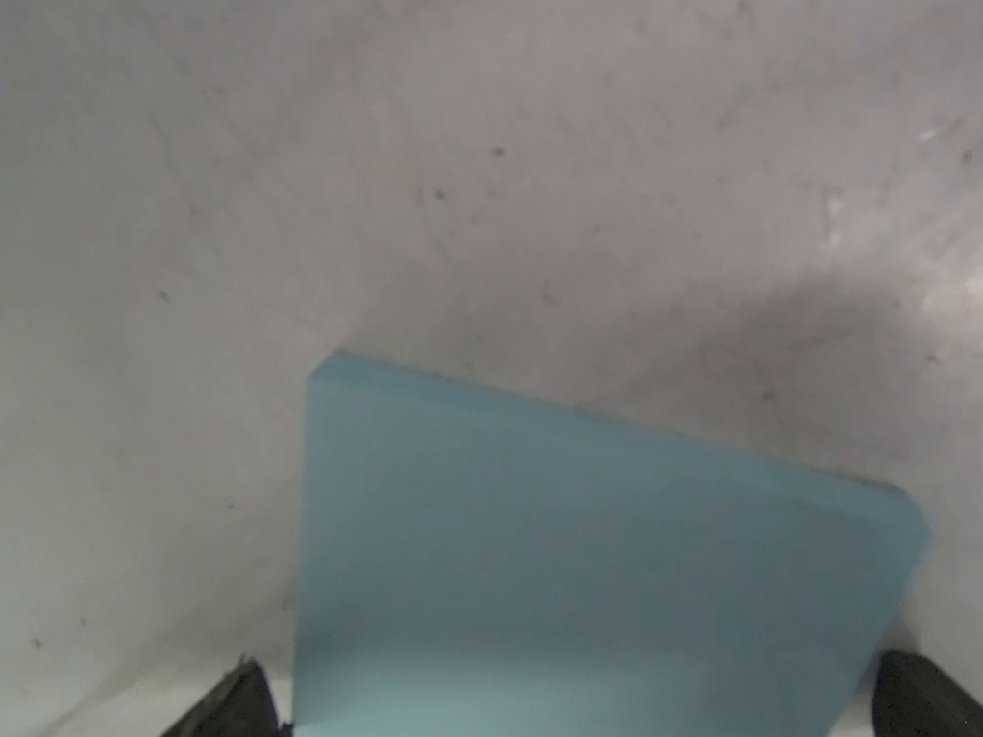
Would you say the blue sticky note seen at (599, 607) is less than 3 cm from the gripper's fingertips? Yes
